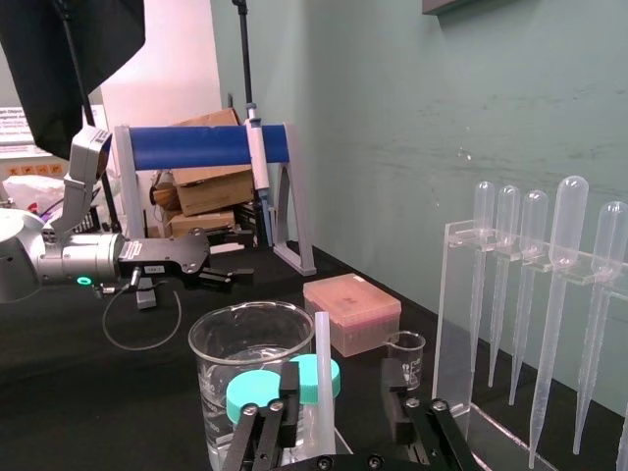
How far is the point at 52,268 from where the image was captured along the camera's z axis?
40.2cm

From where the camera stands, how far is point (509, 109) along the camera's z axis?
68.5cm

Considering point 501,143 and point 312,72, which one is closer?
point 501,143

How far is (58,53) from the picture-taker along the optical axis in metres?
1.053

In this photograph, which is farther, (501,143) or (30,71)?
(30,71)

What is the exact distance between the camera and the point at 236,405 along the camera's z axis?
0.202m

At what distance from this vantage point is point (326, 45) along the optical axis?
1.231 metres

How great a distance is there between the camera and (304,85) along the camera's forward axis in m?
1.418

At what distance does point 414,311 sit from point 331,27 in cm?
99.3

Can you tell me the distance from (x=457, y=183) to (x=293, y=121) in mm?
902

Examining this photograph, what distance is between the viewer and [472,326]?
0.318 m

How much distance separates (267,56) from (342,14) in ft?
2.234

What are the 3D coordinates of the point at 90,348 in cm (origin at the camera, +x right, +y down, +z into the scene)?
(-29.1, 13.7, 49.1)

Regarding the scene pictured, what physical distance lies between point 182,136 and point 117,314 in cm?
29.2

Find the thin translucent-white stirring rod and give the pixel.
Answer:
[320, 382]

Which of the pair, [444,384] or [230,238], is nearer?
[444,384]

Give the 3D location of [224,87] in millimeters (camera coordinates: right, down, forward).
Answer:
(-609, -1002, 2503)

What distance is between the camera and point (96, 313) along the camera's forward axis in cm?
58.7
